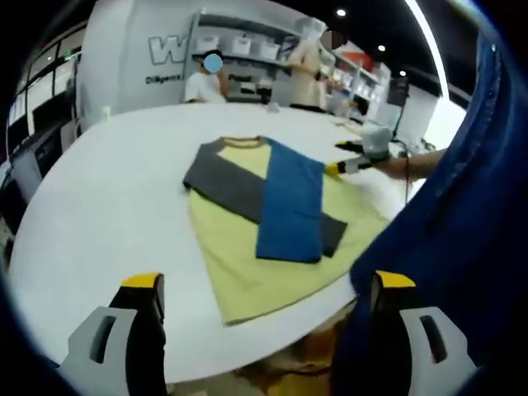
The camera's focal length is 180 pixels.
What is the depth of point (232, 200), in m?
0.281
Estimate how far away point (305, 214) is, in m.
0.287
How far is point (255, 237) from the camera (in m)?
0.235
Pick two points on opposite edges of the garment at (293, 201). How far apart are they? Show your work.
True size ≈ 10.8 cm
Edges: (263, 198), (321, 204)
Size in the image = √((321 - 263)² + (204 - 198)²) = 58 px
